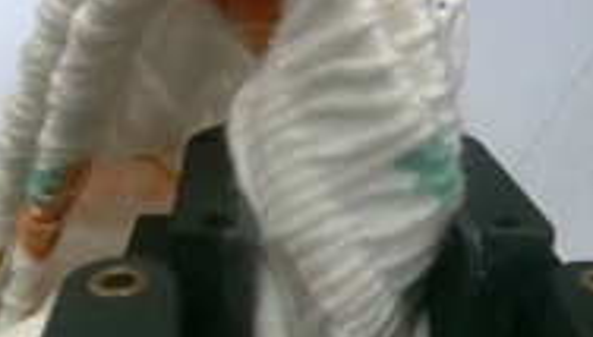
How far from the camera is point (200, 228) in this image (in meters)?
0.09

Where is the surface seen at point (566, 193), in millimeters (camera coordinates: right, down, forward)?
(109, 11, 279)

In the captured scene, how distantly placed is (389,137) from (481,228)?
16 mm

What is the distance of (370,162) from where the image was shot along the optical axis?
8.8cm

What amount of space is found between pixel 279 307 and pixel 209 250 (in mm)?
13

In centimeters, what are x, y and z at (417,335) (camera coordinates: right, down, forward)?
(1.7, 2.4, 9.5)

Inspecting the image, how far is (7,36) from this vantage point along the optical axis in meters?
0.29

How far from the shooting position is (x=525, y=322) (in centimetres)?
8.6

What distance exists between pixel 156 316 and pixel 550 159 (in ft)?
0.81

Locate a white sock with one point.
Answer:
[329,152]

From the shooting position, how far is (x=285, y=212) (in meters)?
0.09

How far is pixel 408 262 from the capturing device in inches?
3.55

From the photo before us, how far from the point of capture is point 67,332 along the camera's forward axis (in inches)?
2.71

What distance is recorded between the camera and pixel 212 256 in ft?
0.27
